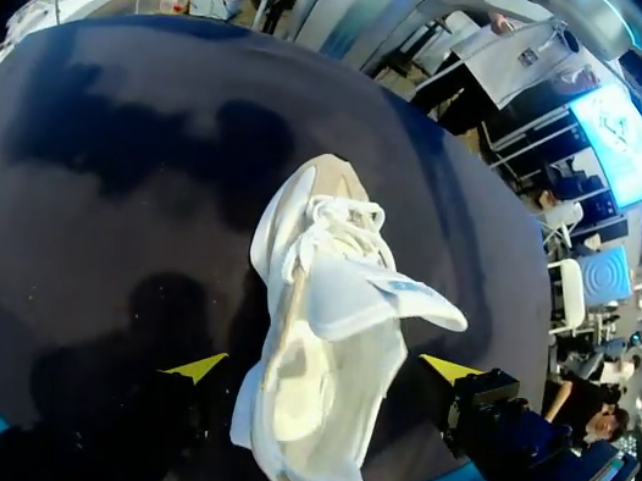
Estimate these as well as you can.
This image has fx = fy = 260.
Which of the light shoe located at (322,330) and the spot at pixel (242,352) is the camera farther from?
The spot at pixel (242,352).
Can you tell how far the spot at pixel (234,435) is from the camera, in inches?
6.6 inches.
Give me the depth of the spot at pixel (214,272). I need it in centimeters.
21.1 centimeters.
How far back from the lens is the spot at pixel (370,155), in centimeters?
33.3 centimeters.
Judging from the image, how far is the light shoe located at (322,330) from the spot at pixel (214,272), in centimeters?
15.1 centimeters.
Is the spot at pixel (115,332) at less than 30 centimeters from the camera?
Yes.
